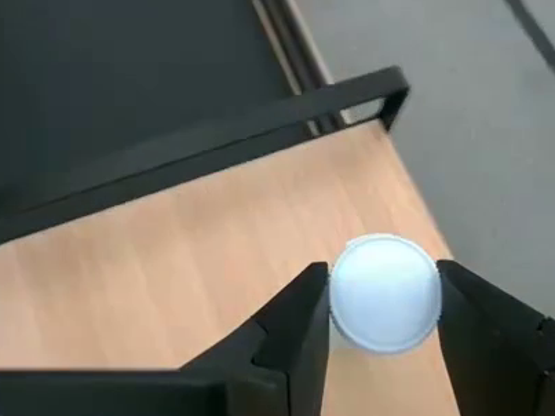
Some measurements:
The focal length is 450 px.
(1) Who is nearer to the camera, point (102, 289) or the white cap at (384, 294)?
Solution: the white cap at (384, 294)
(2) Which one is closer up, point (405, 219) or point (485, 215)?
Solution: point (405, 219)
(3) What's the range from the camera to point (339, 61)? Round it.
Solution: 145cm
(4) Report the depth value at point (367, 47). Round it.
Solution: 147cm
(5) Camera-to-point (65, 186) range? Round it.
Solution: 15cm
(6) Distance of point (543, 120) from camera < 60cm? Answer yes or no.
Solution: no
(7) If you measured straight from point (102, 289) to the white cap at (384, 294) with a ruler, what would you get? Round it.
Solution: 11cm
